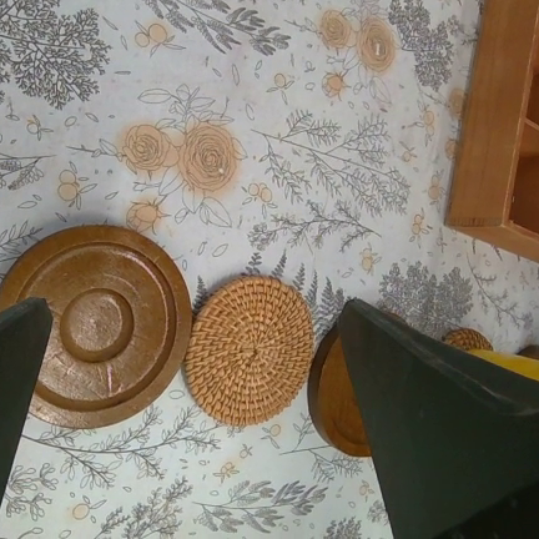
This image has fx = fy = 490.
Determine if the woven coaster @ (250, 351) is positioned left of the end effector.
No.
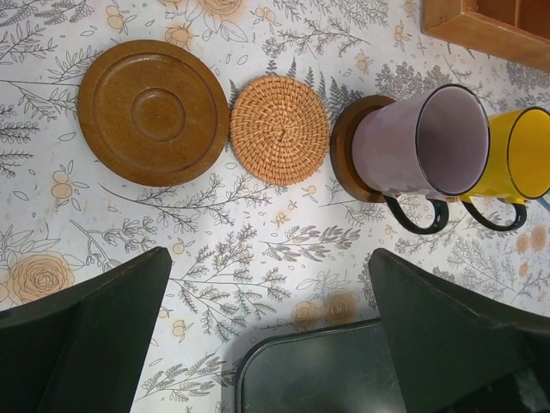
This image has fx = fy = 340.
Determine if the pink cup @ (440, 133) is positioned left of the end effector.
No.
